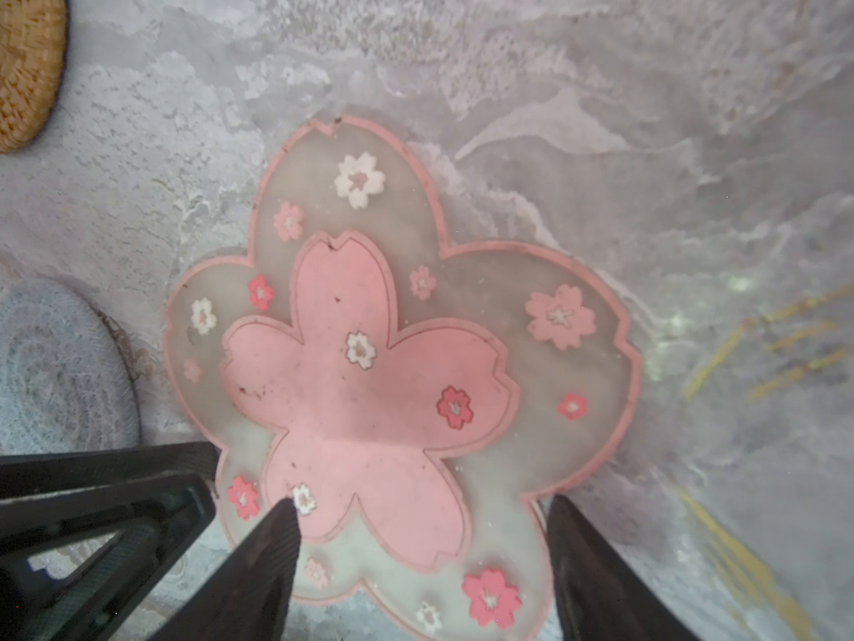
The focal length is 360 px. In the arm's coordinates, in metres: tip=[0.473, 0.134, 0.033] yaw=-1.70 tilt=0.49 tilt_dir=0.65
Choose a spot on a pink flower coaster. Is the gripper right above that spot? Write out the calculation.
Pink flower coaster: at (375, 377)
Spot straight below the gripper: (431, 487)
Gap right in the image ~ -0.018 m
Gap up in the image ~ 0.031 m
Image right, in the arm's axes = (cos(yaw), sin(yaw)) = (cos(-1.70), sin(-1.70)) = (-0.129, -0.992)
Image up, in the arm's axes = (-sin(yaw), cos(yaw)) = (0.992, -0.129)
Move = gap right * image right + gap up * image up = -0.018 * (-0.129, -0.992) + 0.031 * (0.992, -0.129) = (0.033, 0.014) m
New position = tip + move = (0.473, 0.134) + (0.033, 0.014) = (0.506, 0.148) m
Length of the move = sqrt(0.033**2 + 0.014**2) = 0.036 m
Lined up (within 0.02 m)? 0.036 >= 0.02, so no
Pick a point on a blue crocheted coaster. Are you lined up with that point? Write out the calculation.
Blue crocheted coaster: at (54, 366)
Spot straight below the gripper: (431, 487)
Gap right in the image ~ -0.173 m
Gap up in the image ~ 0.021 m
Image right, in the arm's axes = (cos(yaw), sin(yaw)) = (cos(-1.70), sin(-1.70)) = (-0.129, -0.992)
Image up, in the arm's axes = (-sin(yaw), cos(yaw)) = (0.992, -0.129)
Move = gap right * image right + gap up * image up = -0.173 * (-0.129, -0.992) + 0.021 * (0.992, -0.129) = (0.043, 0.169) m
New position = tip + move = (0.473, 0.134) + (0.043, 0.169) = (0.516, 0.303) m
Length of the move = sqrt(0.043**2 + 0.169**2) = 0.174 m
Lined up (within 0.02 m)? 0.174 >= 0.02, so no
